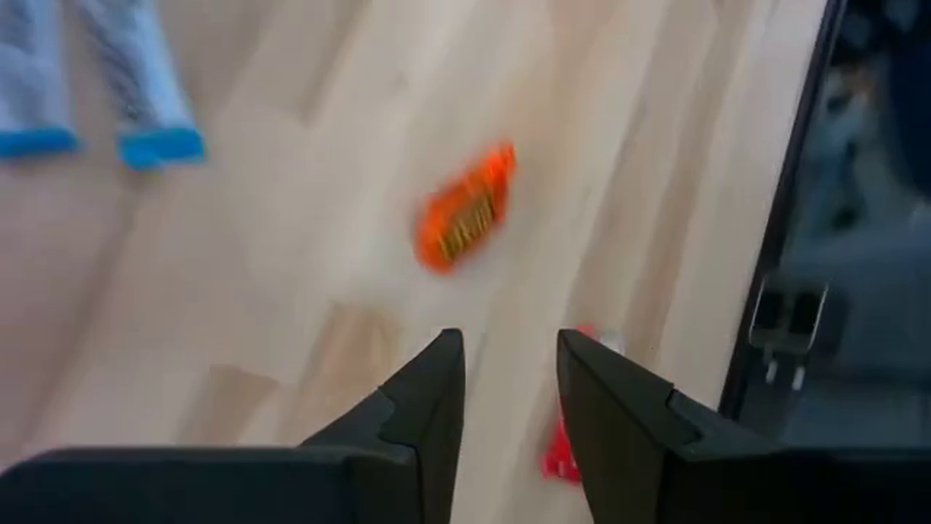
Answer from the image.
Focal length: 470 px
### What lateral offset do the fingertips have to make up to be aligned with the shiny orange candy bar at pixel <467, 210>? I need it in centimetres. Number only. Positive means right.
-1.2

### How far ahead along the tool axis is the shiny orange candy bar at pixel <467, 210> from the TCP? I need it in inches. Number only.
5.8

